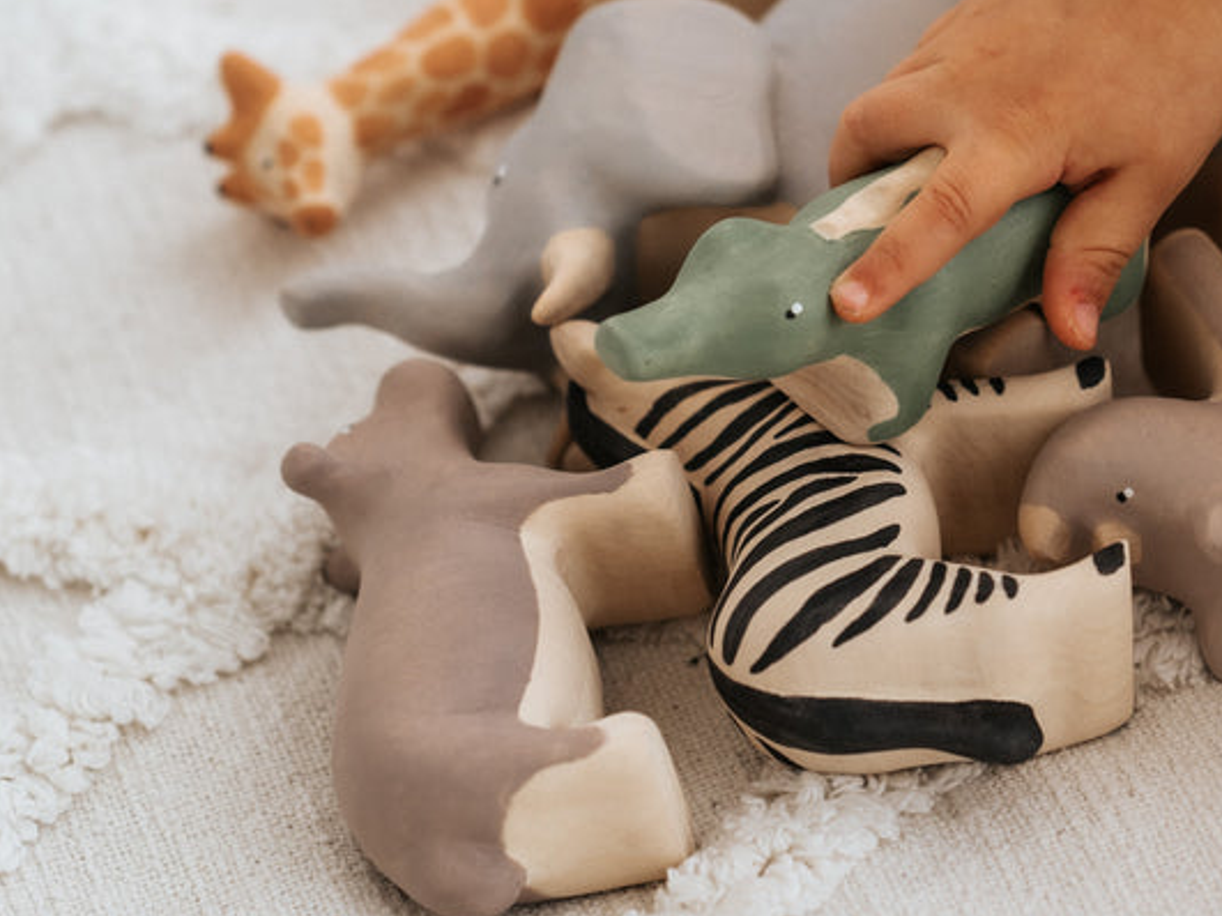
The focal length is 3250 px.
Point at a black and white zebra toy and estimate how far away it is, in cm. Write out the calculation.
Location: (880, 569)
Opposite edges: (555, 350), (1131, 714)
Apparent size = √((1131 − 555)² + (714 − 350)²) = 681 px
Actual size ≈ 11.1 cm
Distance = focal length × actual size / apparent size = 3250 × 11.1 / 681 = 53.0 cm
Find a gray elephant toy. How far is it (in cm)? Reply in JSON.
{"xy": [670, 139], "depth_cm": 57.5}
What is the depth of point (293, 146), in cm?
63.4
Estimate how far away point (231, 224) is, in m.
0.658
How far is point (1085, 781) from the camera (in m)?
0.536
